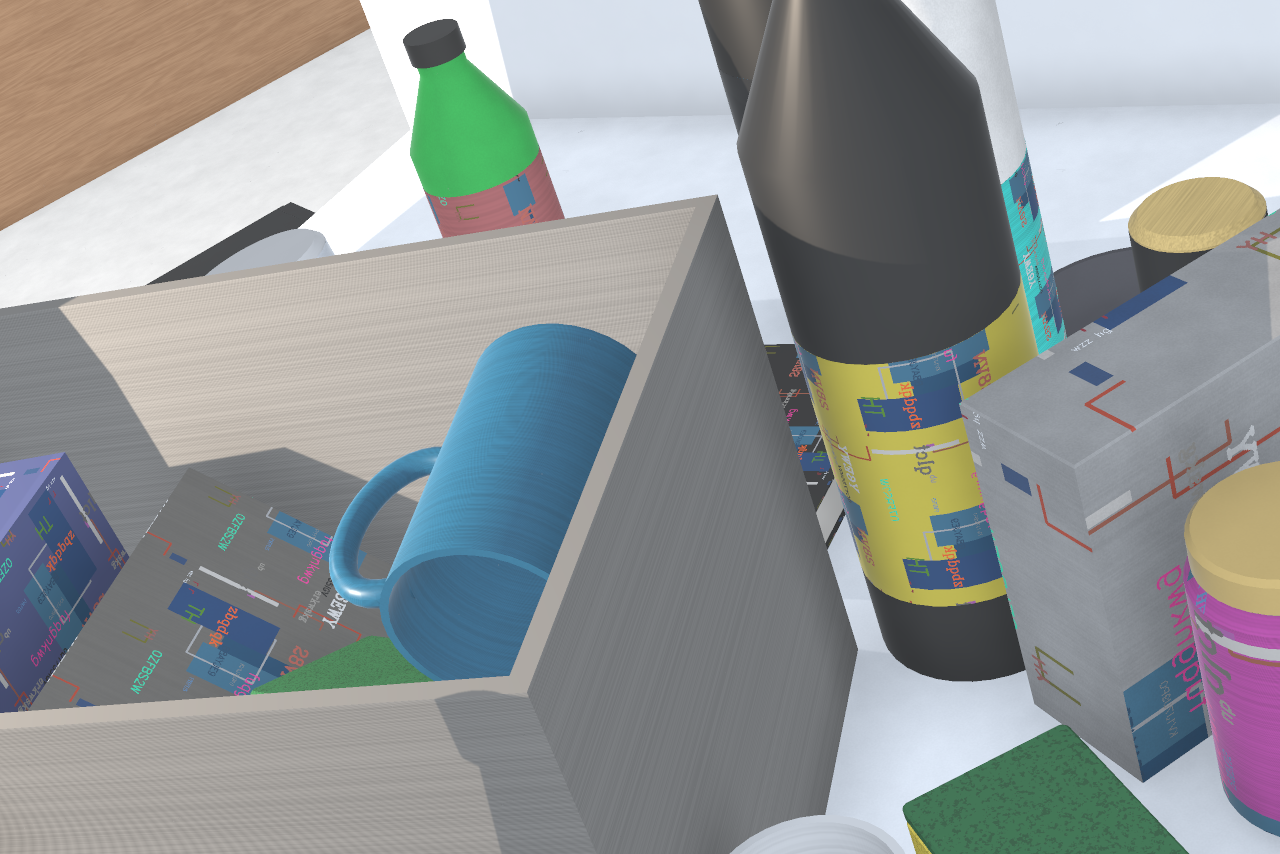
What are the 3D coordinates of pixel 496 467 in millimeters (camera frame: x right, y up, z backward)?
(-47, -13, -646)

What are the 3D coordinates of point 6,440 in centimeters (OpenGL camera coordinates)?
(-27.4, -0.6, -85.5)

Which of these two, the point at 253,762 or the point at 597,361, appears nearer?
the point at 253,762

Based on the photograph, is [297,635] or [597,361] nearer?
[597,361]

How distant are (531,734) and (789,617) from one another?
0.236 meters

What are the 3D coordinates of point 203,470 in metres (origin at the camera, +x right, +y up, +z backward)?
(-0.185, -0.018, -0.840)

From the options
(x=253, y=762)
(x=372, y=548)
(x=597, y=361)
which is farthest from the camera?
(x=372, y=548)

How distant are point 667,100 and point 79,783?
0.837 metres

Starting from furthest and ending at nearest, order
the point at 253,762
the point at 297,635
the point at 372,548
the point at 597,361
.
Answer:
the point at 372,548 > the point at 297,635 > the point at 597,361 > the point at 253,762

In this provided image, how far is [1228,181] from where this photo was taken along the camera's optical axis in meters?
0.784

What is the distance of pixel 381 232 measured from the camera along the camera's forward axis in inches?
51.74

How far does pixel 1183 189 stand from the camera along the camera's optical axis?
0.790 meters

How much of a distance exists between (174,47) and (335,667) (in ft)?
10.331

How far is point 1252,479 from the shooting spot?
2.147 feet

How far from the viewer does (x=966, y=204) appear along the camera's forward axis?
2.250 feet

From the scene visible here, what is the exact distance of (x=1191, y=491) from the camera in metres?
0.675

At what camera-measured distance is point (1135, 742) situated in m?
0.708

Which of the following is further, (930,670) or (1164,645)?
(930,670)

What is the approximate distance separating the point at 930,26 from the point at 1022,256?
114mm

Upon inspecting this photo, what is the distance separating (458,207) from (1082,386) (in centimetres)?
44.9

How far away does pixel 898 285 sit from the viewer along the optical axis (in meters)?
0.690

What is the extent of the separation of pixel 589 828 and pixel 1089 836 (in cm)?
20.1

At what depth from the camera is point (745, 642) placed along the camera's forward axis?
0.685 meters
